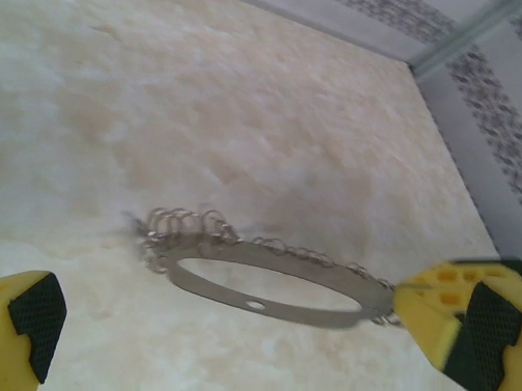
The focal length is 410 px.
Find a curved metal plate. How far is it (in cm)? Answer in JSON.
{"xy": [375, 298], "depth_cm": 24.6}
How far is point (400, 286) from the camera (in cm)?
22.5
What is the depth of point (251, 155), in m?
0.407
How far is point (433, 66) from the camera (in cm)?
84.0
